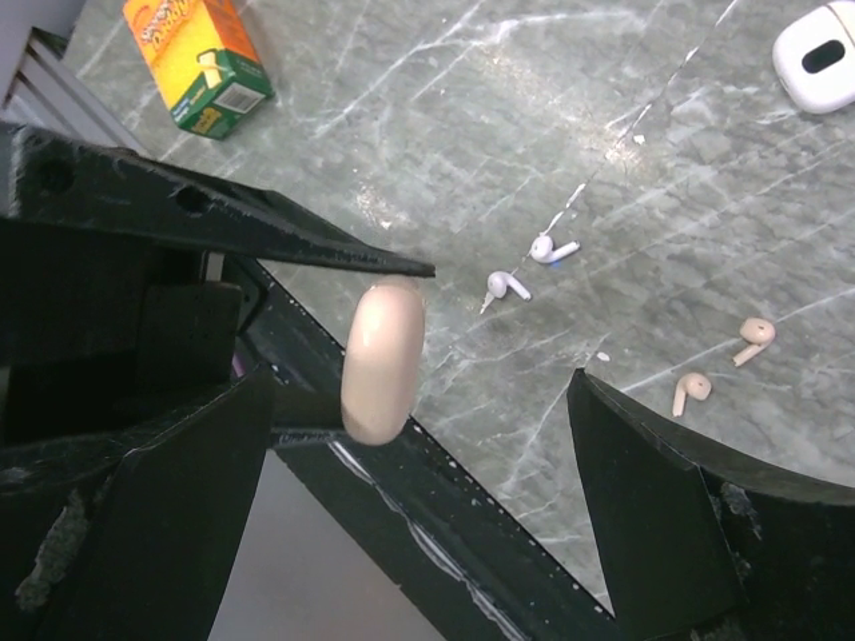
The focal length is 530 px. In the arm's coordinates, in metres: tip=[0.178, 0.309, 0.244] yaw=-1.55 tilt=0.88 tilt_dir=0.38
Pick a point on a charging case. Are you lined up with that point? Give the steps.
Charging case: at (815, 50)
Spot straight below the gripper: (568, 323)
Offset right in the picture ≈ 0.132 m
Offset up in the picture ≈ 0.151 m
Picture right, in the arm's axes = (cos(yaw), sin(yaw)) = (cos(-1.55), sin(-1.55)) = (0.021, -1.000)
Picture up, in the arm's axes = (-sin(yaw), cos(yaw)) = (1.000, 0.021)
Move = offset right * picture right + offset up * picture up = 0.132 * (0.021, -1.000) + 0.151 * (1.000, 0.021) = (0.154, -0.129) m
Target = tip + move = (0.178, 0.309) + (0.154, -0.129) = (0.332, 0.180) m
Distance to move = sqrt(0.154^2 + (-0.129)^2) = 0.201 m
Lined up (within 0.02 m)? 0.201 >= 0.02, so no
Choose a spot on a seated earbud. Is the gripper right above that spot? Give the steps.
Seated earbud: at (500, 281)
Spot straight below the gripper: (568, 323)
Offset right in the picture ≈ -0.044 m
Offset up in the picture ≈ 0.030 m
Picture right, in the arm's axes = (cos(yaw), sin(yaw)) = (cos(-1.55), sin(-1.55)) = (0.021, -1.000)
Picture up, in the arm's axes = (-sin(yaw), cos(yaw)) = (1.000, 0.021)
Move = offset right * picture right + offset up * picture up = -0.044 * (0.021, -1.000) + 0.030 * (1.000, 0.021) = (0.029, 0.045) m
Target = tip + move = (0.178, 0.309) + (0.029, 0.045) = (0.207, 0.354) m
Distance to move = sqrt(0.029^2 + 0.045^2) = 0.054 m
Lined up (within 0.02 m)? 0.054 >= 0.02, so no
